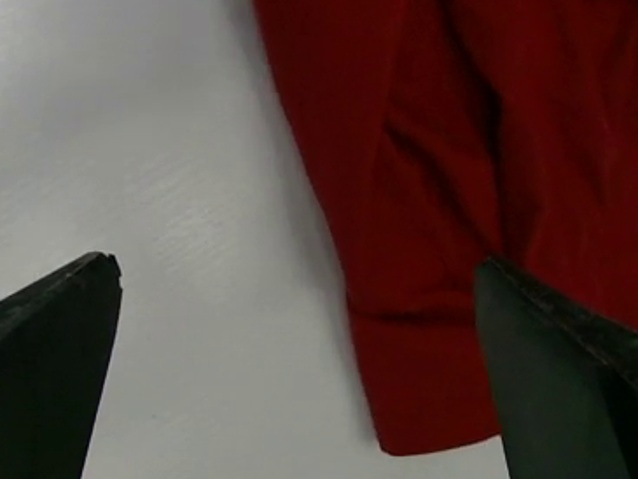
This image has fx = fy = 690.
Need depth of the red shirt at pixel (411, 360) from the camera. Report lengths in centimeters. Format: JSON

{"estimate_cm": 30.9}

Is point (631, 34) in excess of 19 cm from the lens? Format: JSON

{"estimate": true}

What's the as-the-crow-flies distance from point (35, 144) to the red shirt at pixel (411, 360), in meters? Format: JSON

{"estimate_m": 0.180}

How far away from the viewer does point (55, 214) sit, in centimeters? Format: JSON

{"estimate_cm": 26.0}

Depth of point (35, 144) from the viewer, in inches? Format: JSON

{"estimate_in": 9.8}

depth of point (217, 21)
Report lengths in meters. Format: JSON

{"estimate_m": 0.255}

